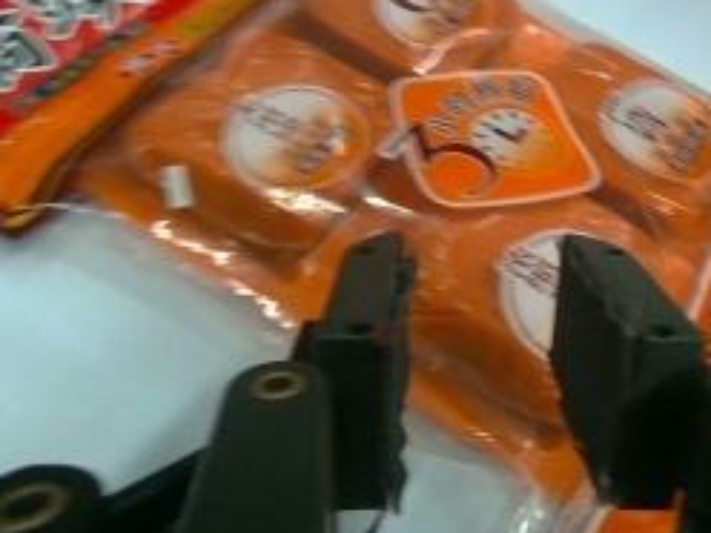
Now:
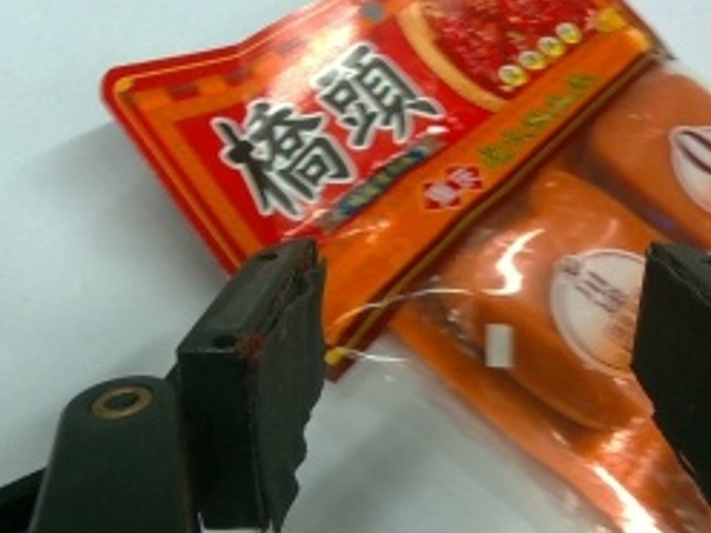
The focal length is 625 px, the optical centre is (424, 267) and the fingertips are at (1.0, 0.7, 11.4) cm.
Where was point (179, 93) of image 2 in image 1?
out of view
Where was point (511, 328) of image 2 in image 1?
[186, 166]
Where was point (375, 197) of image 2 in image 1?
[74, 79]
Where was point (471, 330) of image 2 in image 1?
[147, 174]
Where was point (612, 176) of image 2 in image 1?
[312, 27]
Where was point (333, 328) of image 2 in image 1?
[20, 192]
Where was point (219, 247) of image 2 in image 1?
out of view
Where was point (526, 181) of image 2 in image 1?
[222, 42]
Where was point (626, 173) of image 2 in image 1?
[327, 22]
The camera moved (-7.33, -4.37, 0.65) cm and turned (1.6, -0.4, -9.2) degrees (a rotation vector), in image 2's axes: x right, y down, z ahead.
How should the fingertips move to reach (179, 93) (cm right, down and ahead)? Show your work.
Same point in image 1: out of view, so can't triangulate
Estimated depth: about 15.2 cm
Right of the camera = (x - centre x) * depth / focal length = (179 - 424) * 15.2 / 625 = -6.0 cm
Down from the camera = (y - centre y) * depth / focal length = (93 - 267) * 15.2 / 625 = -4.2 cm
Offset = (right, down, depth) - fingertips = (-6.0, -4.2, 15.2) - (1.0, 0.7, 11.4) = (-7.0, -4.9, 3.8) cm
Is that point where the fingertips would close? no
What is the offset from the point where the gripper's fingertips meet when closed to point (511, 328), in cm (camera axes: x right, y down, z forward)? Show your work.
Same point in image 1: (186, 166)
Lens distortion: small
Corrected for the turn = (186, 166) rotated by (-1.6, 0.4, 9.2) degrees = (210, 148)
Disparity in x = 210 - 511 = -301 px
Pixels from centre = 210 - 424 = -214 px
Depth = (focal length * move right - pixels from centre * move ahead) / disparity = (625 * (-7.33) - (-214) * 0.65) / (-301) = (-4581.25 - (-139.1)) / (-301) = -4442.15 / (-301) = 14.8 cm
Right of the camera = (x - centre x) * depth / focal length = (511 - 424) * 14.8 / 625 = 2.1 cm
Down from the camera = (y - centre y) * depth / focal length = (328 - 267) * 14.8 / 625 = 1.4 cm
Offset = (right, down, depth) - fingertips = (2.1, 1.4, 14.8) - (1.0, 0.7, 11.4) = (1.1, 0.7, 3.4) cm
Is that point where the fingertips would close? no
